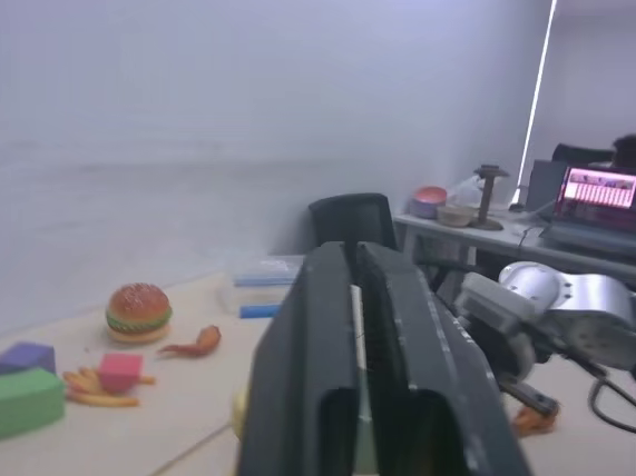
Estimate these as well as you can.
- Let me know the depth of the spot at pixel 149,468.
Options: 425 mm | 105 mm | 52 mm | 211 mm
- 425 mm
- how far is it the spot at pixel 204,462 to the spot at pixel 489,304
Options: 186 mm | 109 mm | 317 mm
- 317 mm
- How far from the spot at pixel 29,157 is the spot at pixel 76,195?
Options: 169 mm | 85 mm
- 85 mm
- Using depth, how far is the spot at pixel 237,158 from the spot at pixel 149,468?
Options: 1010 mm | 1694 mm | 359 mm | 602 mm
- 602 mm
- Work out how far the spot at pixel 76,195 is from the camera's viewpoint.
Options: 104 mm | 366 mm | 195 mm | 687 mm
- 687 mm
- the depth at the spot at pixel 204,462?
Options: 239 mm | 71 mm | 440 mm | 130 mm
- 440 mm
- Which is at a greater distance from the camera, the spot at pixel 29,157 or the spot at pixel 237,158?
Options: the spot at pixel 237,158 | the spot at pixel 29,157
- the spot at pixel 237,158
